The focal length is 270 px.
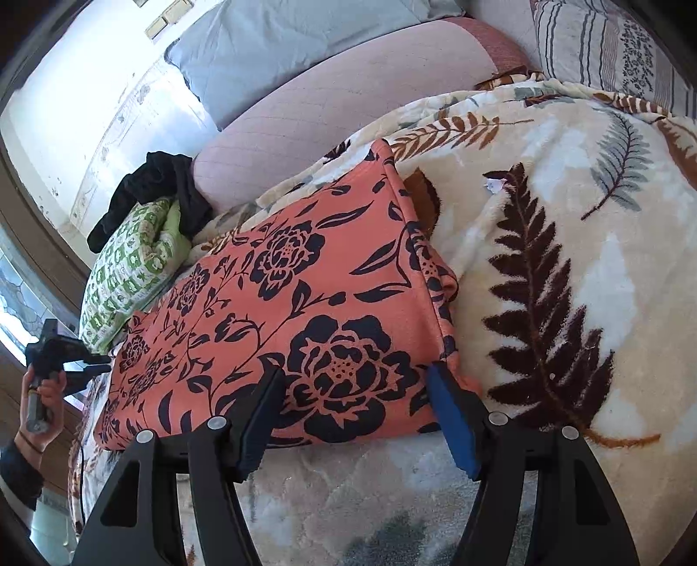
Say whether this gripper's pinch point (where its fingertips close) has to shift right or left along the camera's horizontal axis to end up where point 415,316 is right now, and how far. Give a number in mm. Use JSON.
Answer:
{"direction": "right", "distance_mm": 27}

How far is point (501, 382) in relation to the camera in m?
0.098

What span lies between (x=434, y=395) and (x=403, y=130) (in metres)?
0.357

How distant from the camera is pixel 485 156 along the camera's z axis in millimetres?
200

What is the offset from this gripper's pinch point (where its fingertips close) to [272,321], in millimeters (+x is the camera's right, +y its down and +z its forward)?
(-50, -22, 30)

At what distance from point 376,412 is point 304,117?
44.2 centimetres

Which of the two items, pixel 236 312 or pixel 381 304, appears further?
pixel 236 312

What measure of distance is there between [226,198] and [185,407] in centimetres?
42.5

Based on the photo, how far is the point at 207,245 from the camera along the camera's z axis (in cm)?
46.1

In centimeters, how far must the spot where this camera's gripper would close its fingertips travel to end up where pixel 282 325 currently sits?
5.2

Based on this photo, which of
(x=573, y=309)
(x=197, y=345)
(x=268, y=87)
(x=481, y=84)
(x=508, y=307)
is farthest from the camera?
(x=268, y=87)

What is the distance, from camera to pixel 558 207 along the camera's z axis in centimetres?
13.0

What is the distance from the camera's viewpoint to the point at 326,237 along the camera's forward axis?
0.607ft

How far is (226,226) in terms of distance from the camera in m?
0.452

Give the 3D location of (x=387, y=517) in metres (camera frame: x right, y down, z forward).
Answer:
(0.014, 0.090, 0.082)

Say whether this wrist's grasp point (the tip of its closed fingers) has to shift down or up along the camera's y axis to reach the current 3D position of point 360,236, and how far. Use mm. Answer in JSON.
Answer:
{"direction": "up", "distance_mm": 75}

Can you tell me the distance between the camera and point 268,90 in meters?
0.412

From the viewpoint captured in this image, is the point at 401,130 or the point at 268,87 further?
the point at 268,87

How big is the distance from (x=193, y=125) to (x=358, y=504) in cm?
86.7

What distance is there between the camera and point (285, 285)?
0.587ft

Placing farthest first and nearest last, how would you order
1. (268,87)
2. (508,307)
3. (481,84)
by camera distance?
(268,87) → (481,84) → (508,307)

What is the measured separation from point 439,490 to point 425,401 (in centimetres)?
3.9

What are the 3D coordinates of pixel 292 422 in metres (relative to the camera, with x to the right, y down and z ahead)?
(-0.028, 0.057, 0.111)

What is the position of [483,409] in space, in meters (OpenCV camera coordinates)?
(0.043, 0.037, 0.076)

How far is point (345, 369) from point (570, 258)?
0.132 metres

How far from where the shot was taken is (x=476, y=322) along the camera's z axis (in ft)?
0.406

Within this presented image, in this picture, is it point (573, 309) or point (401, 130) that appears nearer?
point (573, 309)
